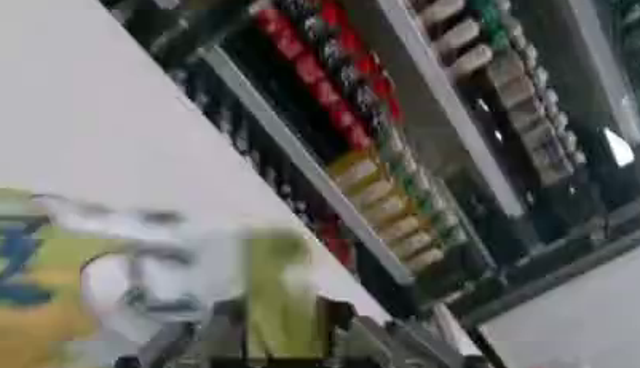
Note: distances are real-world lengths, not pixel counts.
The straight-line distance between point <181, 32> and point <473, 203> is 1.08 m.
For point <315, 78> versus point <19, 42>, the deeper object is point <315, 78>.
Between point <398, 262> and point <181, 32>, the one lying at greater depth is point <398, 262>.
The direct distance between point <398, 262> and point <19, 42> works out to 1.26 m.
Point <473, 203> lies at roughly 1.69 m from the camera.
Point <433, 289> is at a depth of 1.51 m.
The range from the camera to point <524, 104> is 1.34 m.
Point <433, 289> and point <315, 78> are 0.70 m apart.
